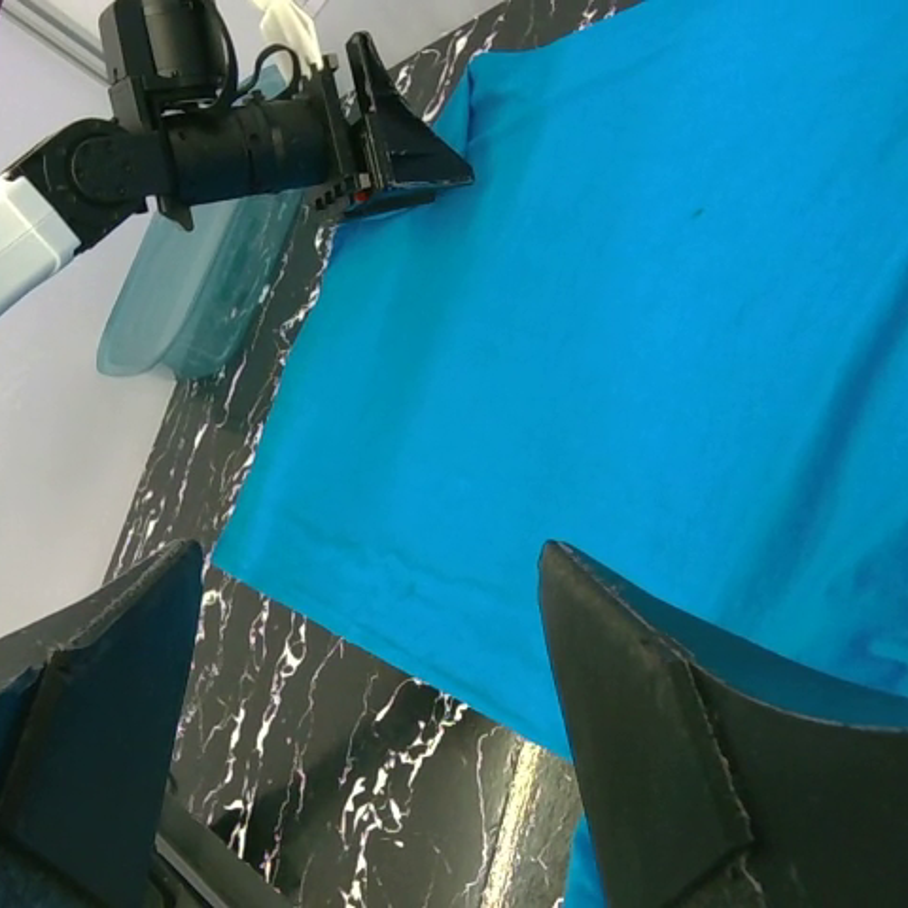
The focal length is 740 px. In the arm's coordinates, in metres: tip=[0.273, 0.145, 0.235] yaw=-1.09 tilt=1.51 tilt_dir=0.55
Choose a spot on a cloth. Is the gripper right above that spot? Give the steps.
Cloth: at (674, 349)
Where the gripper would land: (793, 742)
Error right in the image ≈ 0.003 m
Error up in the image ≈ 0.190 m
Image right, in the arm's axes = (cos(yaw), sin(yaw)) = (cos(-1.09), sin(-1.09)) = (0.462, -0.887)
Image up, in the arm's axes = (-sin(yaw), cos(yaw)) = (0.887, 0.462)
Move = error right × image right + error up × image up = 0.003 × (0.462, -0.887) + 0.190 × (0.887, 0.462) = (0.170, 0.085) m
Target = tip + move = (0.273, 0.145) + (0.170, 0.085) = (0.443, 0.230) m
Length of the move = √(0.170² + 0.085²) = 0.190 m
Lined up (within 0.02 m)? 0.190 ≥ 0.02, so no
